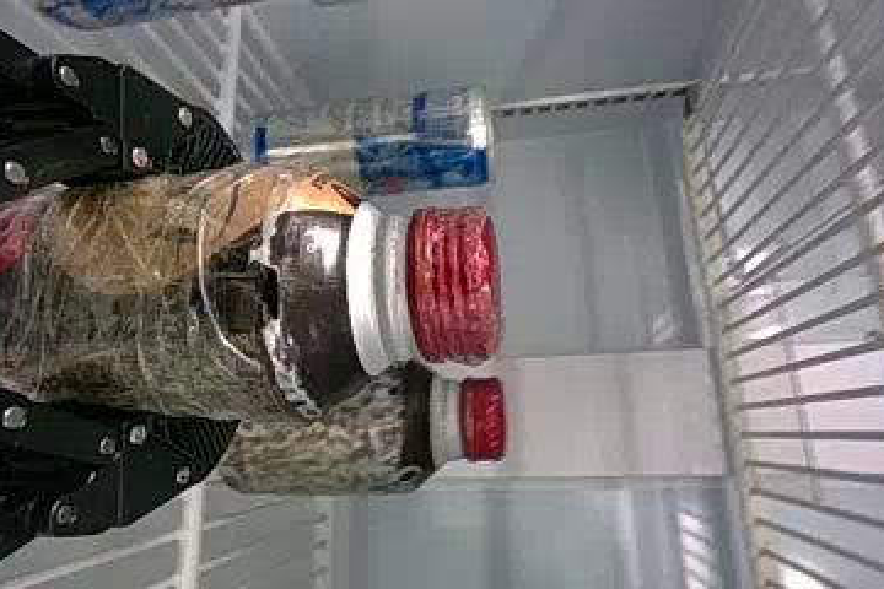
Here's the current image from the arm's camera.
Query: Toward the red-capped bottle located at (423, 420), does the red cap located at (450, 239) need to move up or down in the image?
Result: down
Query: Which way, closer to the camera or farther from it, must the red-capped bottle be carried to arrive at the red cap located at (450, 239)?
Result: closer
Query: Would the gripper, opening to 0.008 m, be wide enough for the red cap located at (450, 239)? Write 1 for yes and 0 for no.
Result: 0
